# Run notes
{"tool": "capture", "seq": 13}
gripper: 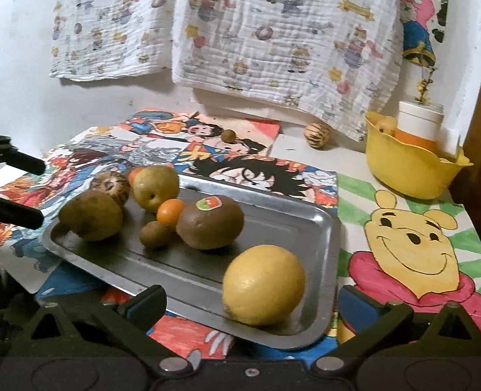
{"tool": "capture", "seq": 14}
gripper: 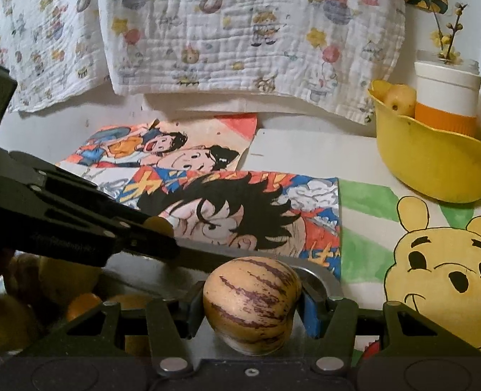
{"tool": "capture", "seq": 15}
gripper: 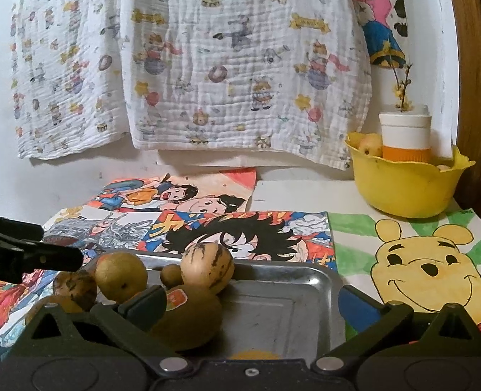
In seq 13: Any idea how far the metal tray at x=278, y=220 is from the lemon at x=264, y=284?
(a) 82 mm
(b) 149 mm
(b)
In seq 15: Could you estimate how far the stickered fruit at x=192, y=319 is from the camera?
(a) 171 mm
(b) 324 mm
(a)
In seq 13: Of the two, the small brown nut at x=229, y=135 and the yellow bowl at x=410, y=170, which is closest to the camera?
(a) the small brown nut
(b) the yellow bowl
(b)
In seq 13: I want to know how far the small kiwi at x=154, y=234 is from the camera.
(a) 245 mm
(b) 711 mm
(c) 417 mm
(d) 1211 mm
(a)
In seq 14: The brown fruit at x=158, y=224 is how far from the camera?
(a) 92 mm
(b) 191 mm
(b)
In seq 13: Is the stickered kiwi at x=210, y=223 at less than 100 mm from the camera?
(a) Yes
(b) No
(b)
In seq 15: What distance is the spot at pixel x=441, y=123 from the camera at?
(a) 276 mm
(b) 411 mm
(b)
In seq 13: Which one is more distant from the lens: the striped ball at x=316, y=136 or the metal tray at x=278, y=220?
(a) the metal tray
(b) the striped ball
(b)
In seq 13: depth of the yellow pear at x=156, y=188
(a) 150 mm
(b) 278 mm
(b)
